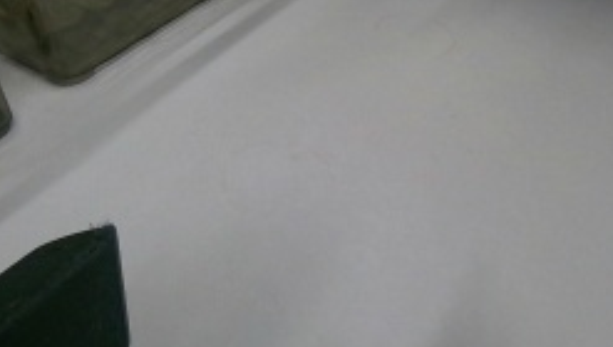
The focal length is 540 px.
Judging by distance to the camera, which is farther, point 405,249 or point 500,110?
point 500,110

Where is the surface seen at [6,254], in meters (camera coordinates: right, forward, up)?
(-0.091, 0.167, -0.025)

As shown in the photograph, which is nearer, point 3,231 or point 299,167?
point 3,231

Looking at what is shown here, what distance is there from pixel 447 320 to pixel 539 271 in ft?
0.133

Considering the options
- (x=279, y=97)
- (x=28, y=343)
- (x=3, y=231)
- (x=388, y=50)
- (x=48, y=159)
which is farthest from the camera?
(x=388, y=50)

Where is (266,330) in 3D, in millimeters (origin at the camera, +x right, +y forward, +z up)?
(-11, 155, -46)

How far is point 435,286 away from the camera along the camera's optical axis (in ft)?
0.556

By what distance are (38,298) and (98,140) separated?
14.6cm

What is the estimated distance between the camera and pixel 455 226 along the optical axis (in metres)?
0.187

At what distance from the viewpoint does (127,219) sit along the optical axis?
0.179m

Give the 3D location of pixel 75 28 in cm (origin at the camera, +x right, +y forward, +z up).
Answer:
(-8.6, 21.0, 5.4)

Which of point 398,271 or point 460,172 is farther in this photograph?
point 460,172

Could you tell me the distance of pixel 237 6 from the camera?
10.89 inches

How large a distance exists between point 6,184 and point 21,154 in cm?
1.4

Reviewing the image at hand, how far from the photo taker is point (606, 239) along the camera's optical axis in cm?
18.8

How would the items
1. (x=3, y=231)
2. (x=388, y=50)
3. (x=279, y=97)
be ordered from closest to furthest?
(x=3, y=231) → (x=279, y=97) → (x=388, y=50)

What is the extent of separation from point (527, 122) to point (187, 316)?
0.163 m

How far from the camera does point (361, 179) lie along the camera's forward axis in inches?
7.86

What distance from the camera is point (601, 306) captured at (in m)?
0.168

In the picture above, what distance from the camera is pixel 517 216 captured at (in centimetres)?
19.2

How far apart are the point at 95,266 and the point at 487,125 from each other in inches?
7.36

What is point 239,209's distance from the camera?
0.609 ft

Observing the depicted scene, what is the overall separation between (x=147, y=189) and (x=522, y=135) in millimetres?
152
